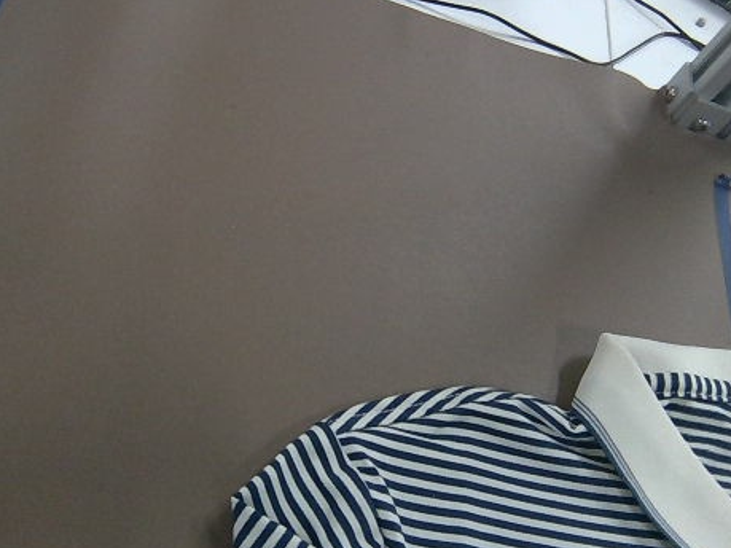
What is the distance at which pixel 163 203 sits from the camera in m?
0.318

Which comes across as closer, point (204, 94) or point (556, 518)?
point (556, 518)

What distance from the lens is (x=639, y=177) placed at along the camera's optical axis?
42.0cm

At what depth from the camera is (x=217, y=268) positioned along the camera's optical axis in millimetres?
310

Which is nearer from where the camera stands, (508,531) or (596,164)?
(508,531)

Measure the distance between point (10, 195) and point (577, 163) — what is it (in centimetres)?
28.5

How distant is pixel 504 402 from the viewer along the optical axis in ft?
1.011

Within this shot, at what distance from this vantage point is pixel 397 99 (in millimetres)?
395

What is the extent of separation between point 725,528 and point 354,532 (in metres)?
0.163

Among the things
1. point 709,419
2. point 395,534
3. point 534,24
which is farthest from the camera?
point 534,24

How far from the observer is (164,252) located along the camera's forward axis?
306 millimetres

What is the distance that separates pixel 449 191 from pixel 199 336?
0.150 metres

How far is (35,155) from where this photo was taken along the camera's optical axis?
31.2 centimetres

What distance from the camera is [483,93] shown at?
0.418m

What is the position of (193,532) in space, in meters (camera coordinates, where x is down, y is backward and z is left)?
(0.090, -0.254, 0.060)

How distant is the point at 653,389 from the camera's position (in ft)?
1.112

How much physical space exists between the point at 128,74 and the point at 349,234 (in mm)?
129

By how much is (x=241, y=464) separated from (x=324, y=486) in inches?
1.25

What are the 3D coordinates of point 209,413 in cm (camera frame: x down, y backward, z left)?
(5.3, -27.7, 5.9)

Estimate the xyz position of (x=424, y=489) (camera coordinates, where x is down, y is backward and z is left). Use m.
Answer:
(0.083, -0.285, -0.023)

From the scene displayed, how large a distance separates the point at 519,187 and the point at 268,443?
0.637 feet

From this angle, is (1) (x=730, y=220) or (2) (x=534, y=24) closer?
(1) (x=730, y=220)

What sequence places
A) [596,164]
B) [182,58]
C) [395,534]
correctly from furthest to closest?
[596,164]
[182,58]
[395,534]
